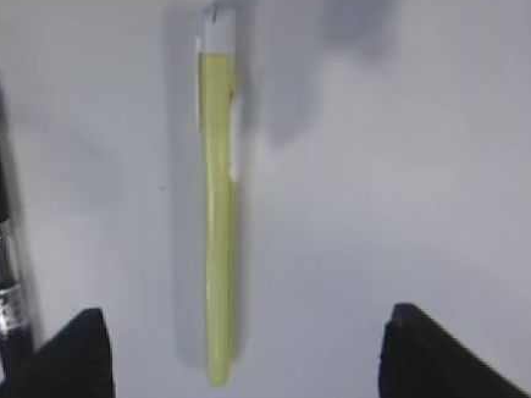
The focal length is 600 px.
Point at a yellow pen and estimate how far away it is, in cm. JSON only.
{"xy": [216, 81], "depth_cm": 17.4}
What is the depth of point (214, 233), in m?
0.192
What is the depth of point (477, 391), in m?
0.084
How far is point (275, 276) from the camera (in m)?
0.209
